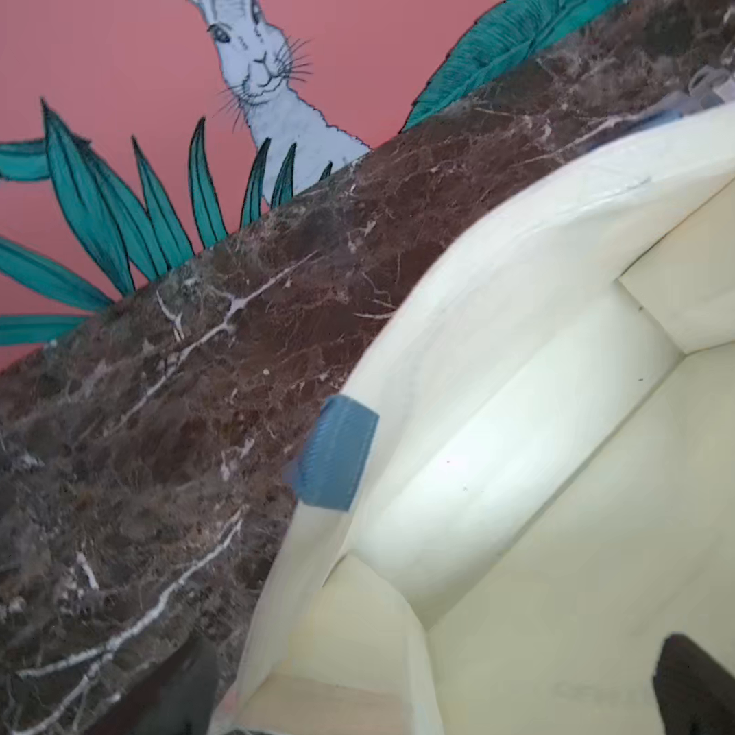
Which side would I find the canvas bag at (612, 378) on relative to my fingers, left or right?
right
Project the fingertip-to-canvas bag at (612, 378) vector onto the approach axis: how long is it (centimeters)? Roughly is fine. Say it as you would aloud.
twenty-three centimetres
